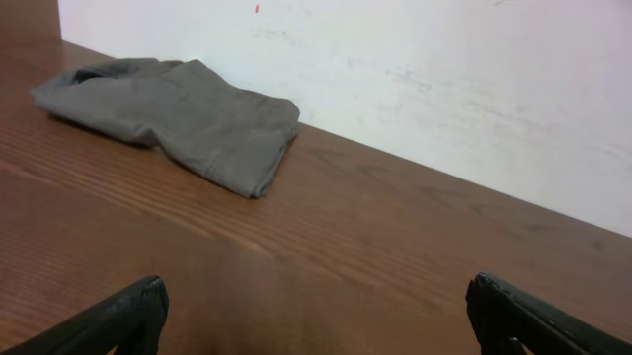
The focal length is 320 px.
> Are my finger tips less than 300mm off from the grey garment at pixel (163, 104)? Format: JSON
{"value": false}
